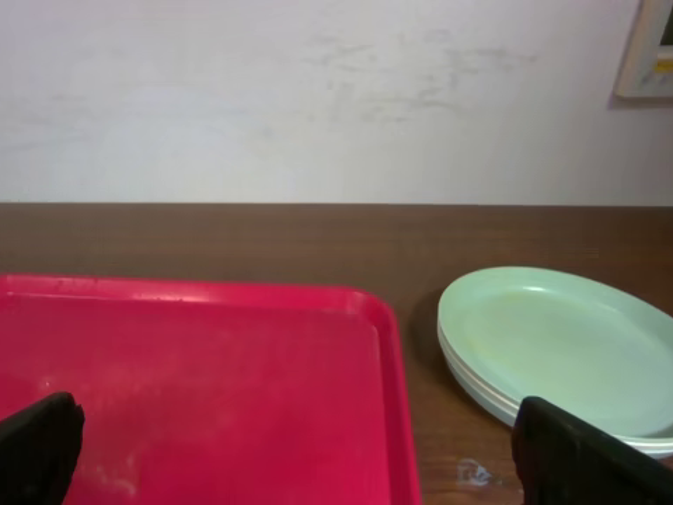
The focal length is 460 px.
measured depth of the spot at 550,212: 24.3 inches
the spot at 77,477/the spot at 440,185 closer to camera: the spot at 77,477
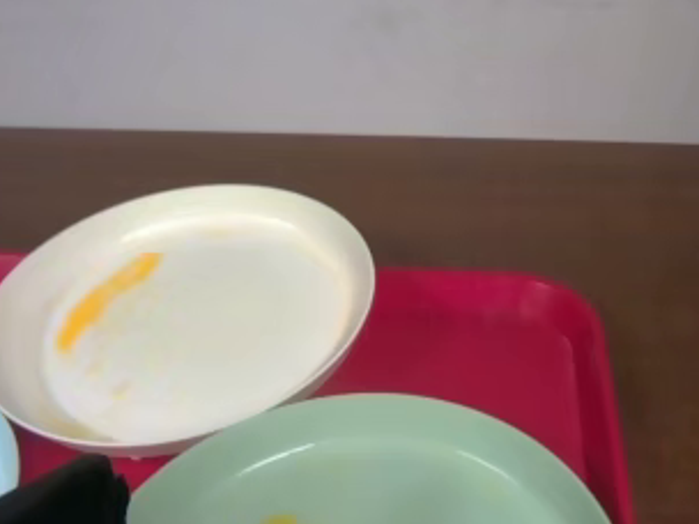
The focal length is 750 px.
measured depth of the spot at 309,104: 24.7 inches
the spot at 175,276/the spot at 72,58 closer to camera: the spot at 175,276
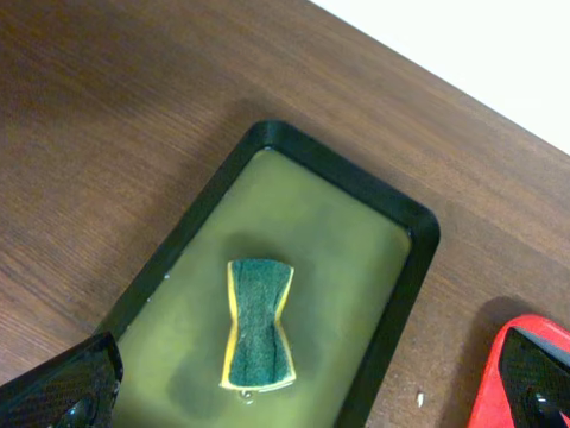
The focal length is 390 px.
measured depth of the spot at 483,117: 17.4 inches
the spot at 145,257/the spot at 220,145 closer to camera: the spot at 145,257
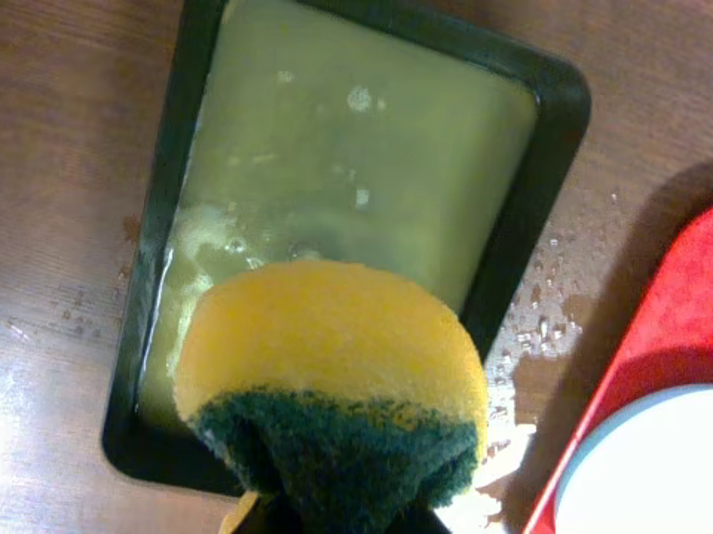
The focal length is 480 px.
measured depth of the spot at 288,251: 10.7 inches
